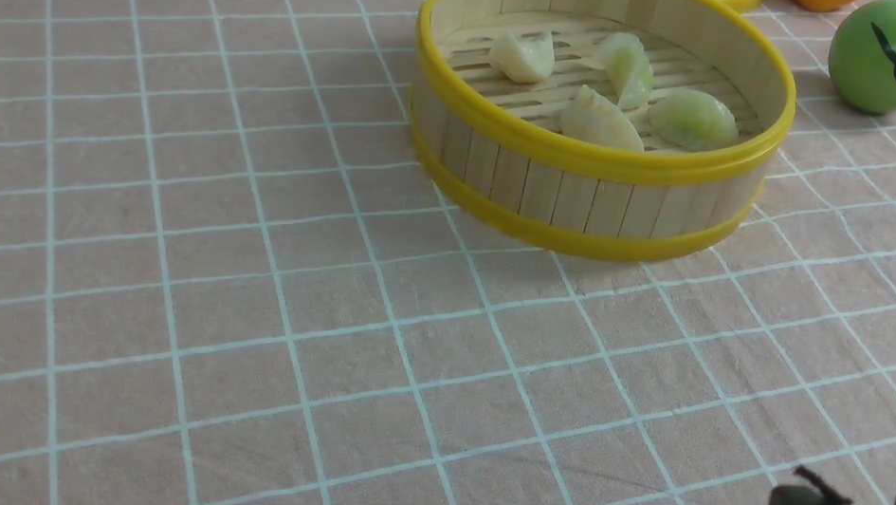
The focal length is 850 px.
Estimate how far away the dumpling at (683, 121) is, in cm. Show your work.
Real span: about 4.6 cm
Endpoints: (653, 130), (729, 110)
Span in pixels = sqrt((729 - 653)^2 + (130 - 110)^2) = 79 px
Distance from the camera = focal length * real span / span in pixels = 850 * 4.6 / 79 = 49.5 cm
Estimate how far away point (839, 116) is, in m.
0.657
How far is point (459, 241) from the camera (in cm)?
47.0
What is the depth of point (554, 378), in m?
0.417
